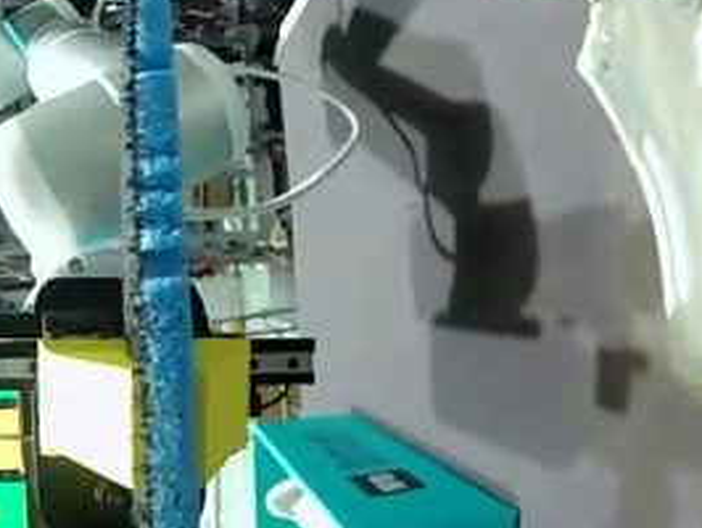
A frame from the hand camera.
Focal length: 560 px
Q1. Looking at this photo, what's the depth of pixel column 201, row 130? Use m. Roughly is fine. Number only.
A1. 0.34

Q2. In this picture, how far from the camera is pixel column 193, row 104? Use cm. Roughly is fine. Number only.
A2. 33

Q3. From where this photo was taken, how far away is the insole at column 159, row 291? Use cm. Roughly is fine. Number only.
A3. 7

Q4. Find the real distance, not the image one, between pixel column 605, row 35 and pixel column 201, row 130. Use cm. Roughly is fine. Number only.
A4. 24

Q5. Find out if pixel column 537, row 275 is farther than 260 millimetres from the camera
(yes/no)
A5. Yes.

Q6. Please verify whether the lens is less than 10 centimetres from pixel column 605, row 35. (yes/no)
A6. No.

